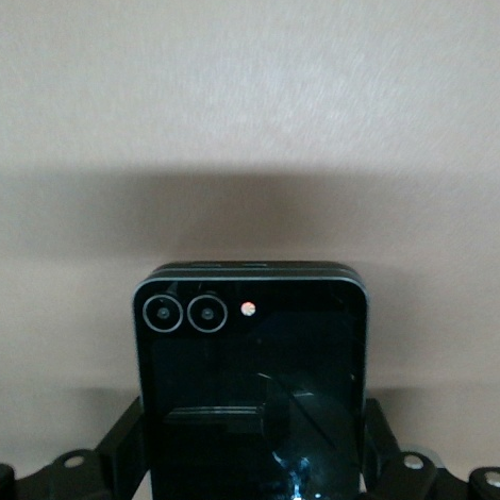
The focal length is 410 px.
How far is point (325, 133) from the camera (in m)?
0.130
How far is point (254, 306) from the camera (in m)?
0.122
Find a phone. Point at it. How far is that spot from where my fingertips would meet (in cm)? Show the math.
Where the fingertips would meet: at (257, 412), depth ≈ 16.4 cm
Phone: at (252, 347), depth ≈ 12.4 cm
Ahead = object depth − fingertip depth = 12.4 − 16.4 = -4.0 cm
Right of the fingertips ≈ 0.1 cm
Down from the fingertips ≈ -3.5 cm
Total distance = √(ahead² + right² + down²) = √((-4.0)² + 0.1² + (-3.5)²) = 5.3 cm
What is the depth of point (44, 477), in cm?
10.6
